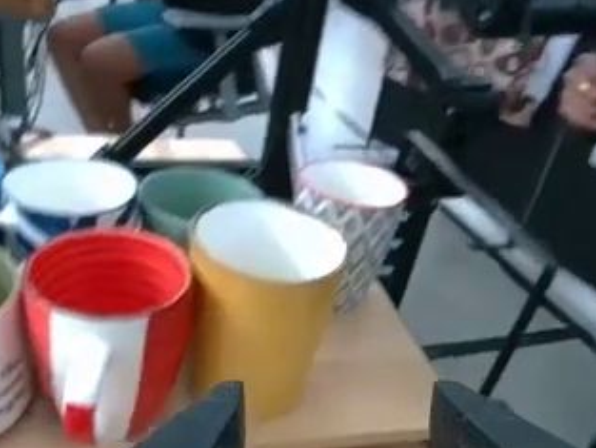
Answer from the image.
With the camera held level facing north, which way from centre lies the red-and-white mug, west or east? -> west
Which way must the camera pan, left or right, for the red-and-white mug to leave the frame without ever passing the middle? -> right
